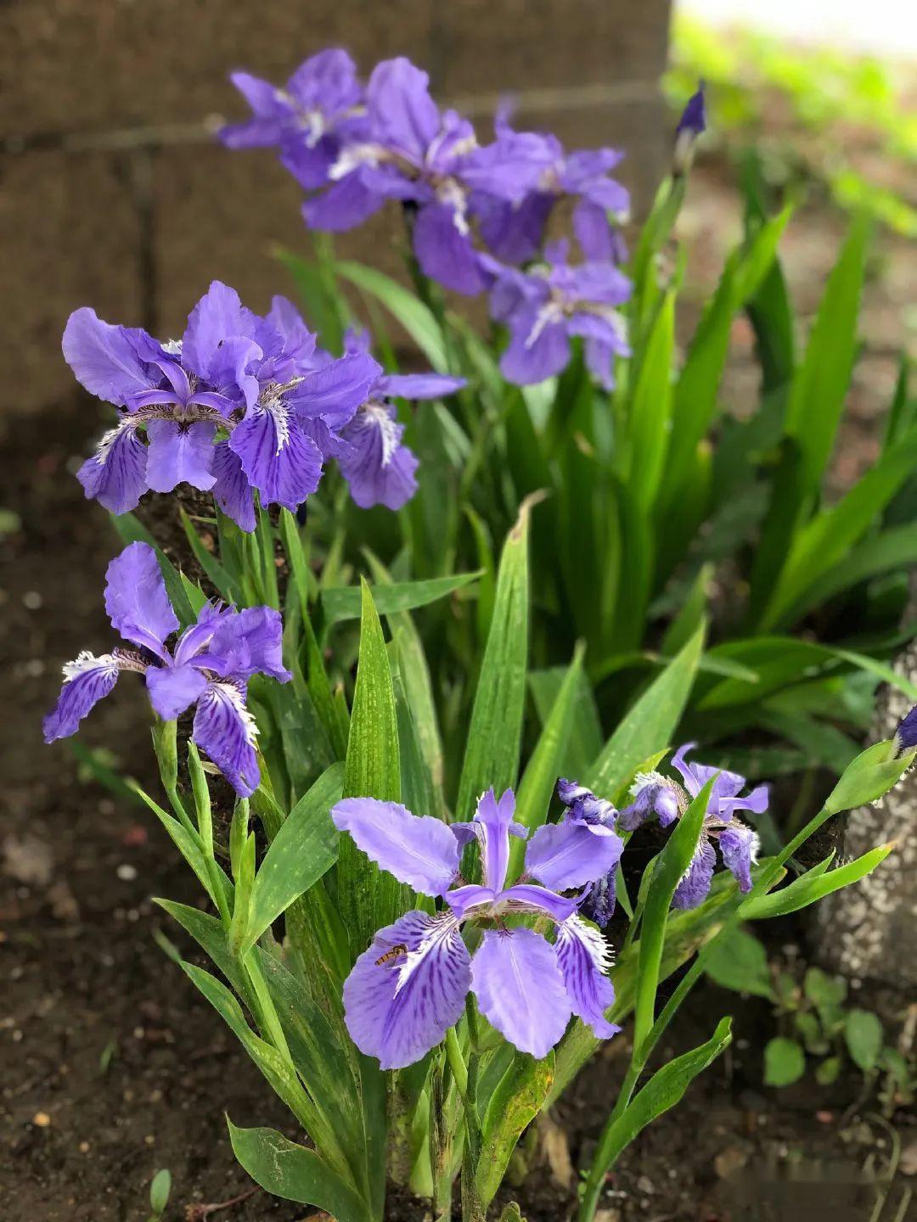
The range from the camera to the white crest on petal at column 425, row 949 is 0.600 m.
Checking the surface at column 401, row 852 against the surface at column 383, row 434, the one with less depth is the surface at column 401, row 852.
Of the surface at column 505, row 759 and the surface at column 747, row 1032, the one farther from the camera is the surface at column 747, row 1032.
